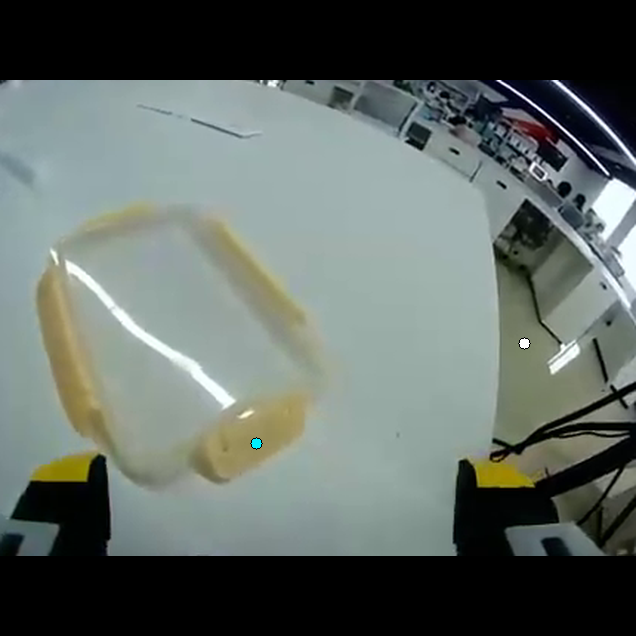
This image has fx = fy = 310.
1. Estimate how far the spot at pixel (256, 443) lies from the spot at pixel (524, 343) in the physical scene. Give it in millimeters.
2498 mm
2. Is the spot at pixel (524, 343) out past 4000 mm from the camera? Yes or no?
no
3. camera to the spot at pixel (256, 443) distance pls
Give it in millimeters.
155 mm
